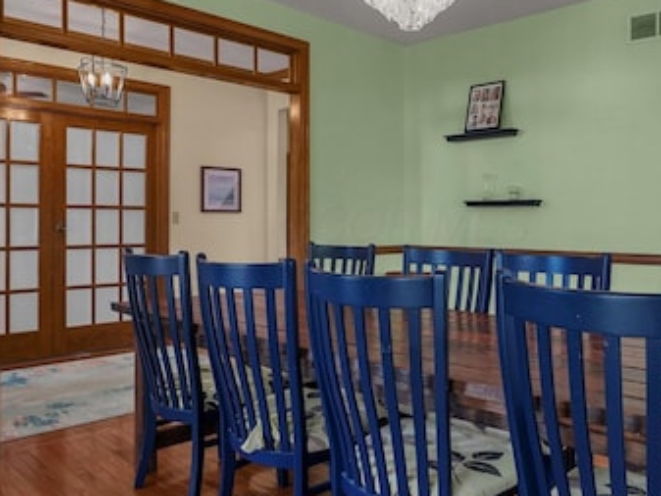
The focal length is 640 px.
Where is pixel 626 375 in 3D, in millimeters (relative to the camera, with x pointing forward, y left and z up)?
(1489, -716, -307)

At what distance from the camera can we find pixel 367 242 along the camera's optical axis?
4852 millimetres

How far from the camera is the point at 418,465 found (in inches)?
61.4

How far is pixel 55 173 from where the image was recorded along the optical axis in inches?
213

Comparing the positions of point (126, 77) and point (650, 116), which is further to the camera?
point (126, 77)

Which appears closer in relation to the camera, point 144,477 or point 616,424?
point 616,424

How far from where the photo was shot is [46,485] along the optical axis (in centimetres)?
291

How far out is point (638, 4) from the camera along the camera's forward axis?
3.72 metres

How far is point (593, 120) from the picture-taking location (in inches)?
157

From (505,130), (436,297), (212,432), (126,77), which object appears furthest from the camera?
(126,77)

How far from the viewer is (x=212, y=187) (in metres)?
6.28

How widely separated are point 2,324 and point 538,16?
4.51 metres

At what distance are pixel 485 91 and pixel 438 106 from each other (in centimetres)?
46

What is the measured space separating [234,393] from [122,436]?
1.58m

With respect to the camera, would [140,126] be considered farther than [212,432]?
Yes

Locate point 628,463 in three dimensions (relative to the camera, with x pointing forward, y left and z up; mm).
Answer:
(1199, -577, -416)

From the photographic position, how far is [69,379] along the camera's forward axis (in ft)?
15.6

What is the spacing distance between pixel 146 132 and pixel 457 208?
9.44 feet

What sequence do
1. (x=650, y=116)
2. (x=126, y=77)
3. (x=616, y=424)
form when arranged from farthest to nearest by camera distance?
1. (x=126, y=77)
2. (x=650, y=116)
3. (x=616, y=424)

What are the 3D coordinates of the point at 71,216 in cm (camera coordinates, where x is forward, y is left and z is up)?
(553, 209, 27)

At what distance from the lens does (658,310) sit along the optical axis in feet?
3.23

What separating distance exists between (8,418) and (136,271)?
78.2 inches

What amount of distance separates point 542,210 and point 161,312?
9.12 feet
